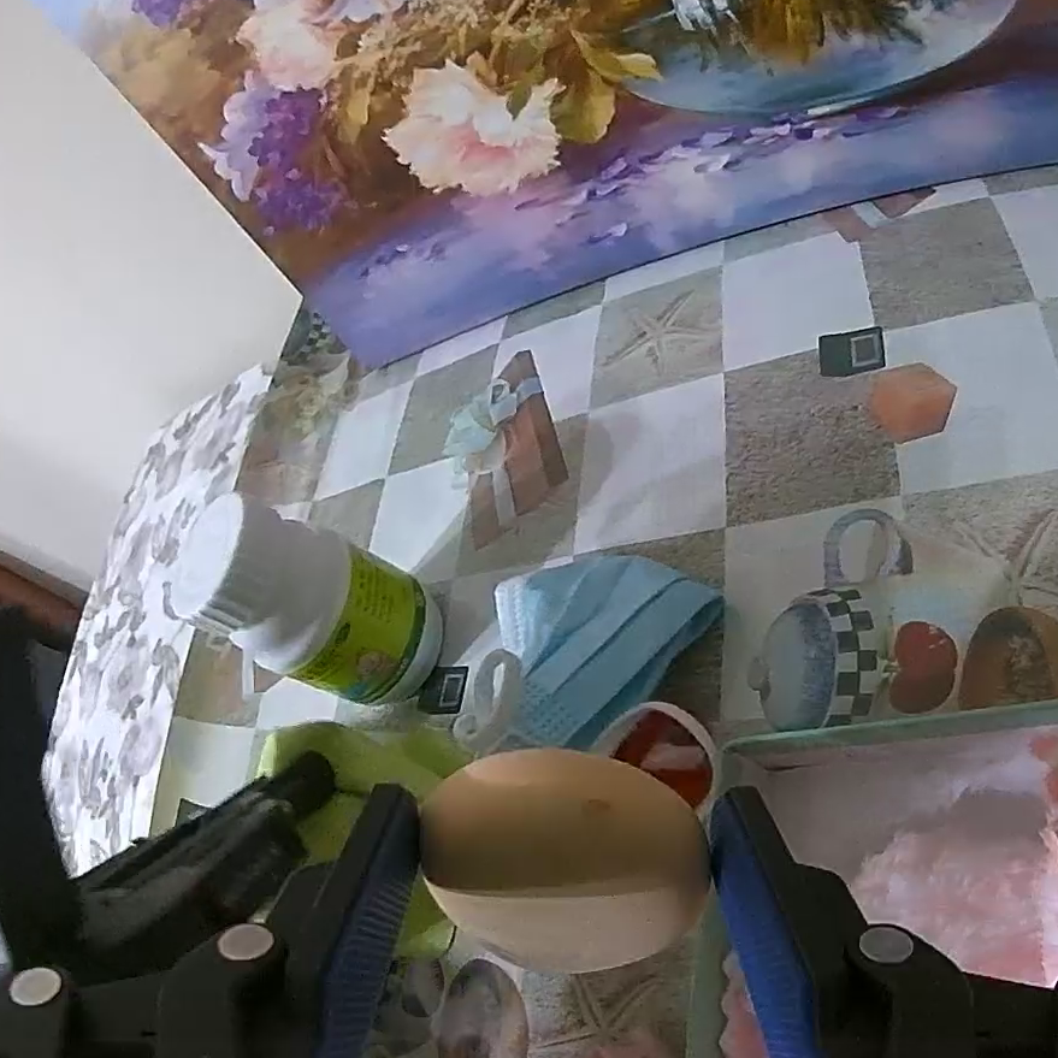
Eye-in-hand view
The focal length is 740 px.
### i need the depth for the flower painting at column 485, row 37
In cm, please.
about 23.7 cm

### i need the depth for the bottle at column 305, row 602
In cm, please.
about 24.6 cm

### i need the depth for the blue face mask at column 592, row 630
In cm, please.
about 21.5 cm

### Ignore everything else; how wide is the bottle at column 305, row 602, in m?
about 0.054 m

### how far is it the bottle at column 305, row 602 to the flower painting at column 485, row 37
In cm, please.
about 23.9 cm

